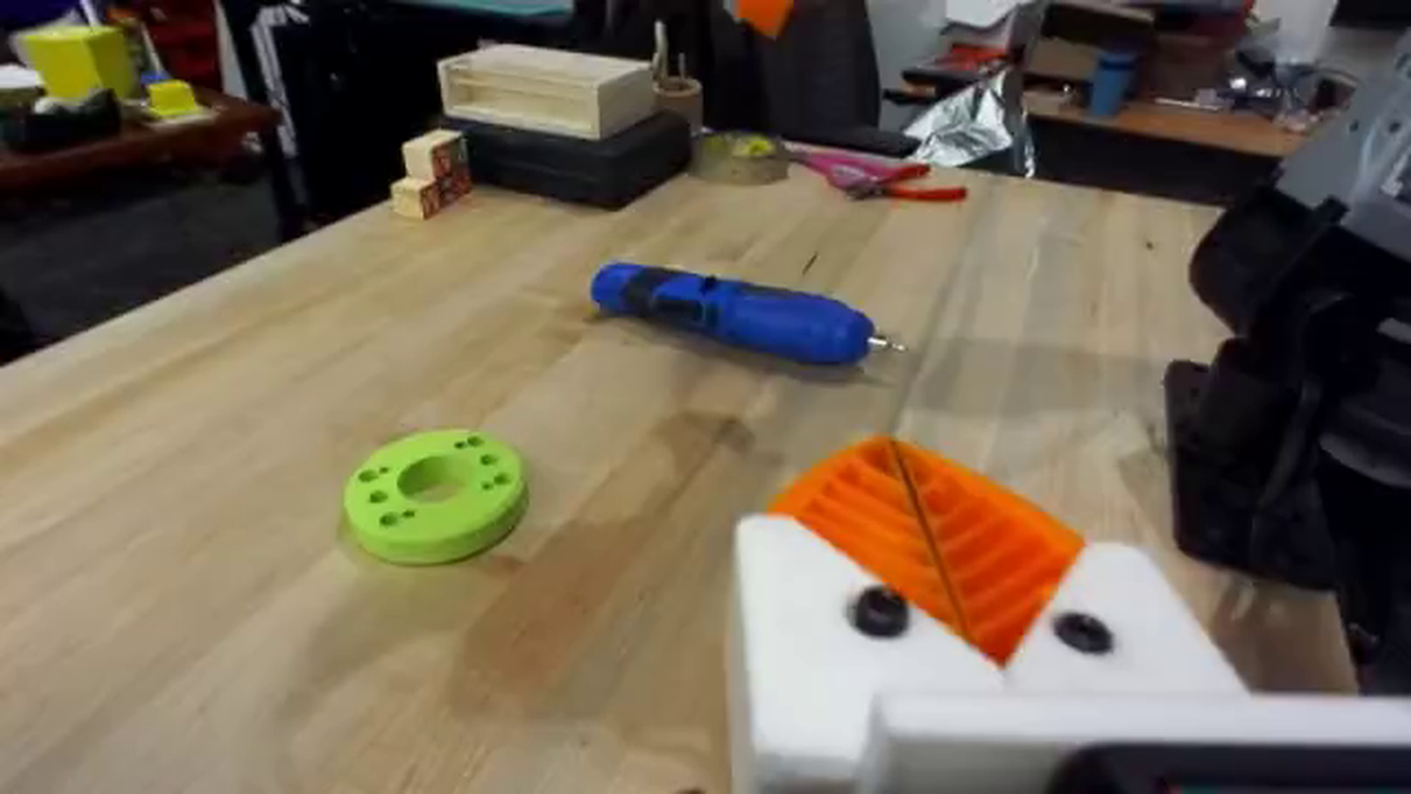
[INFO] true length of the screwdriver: 22.9 centimeters
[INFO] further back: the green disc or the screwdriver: The screwdriver
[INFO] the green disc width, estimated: 8.4 centimeters
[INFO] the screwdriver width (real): 4.2 centimeters
